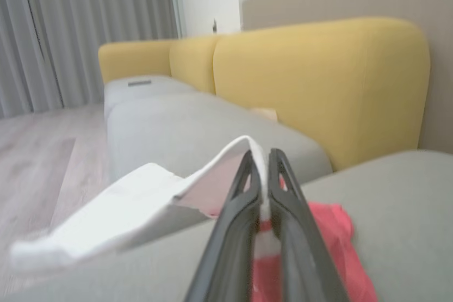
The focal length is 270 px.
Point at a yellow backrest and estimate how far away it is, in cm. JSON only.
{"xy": [336, 72], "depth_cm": 73.3}
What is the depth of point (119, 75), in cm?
250.0
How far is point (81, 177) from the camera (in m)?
1.36
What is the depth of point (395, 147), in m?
0.79
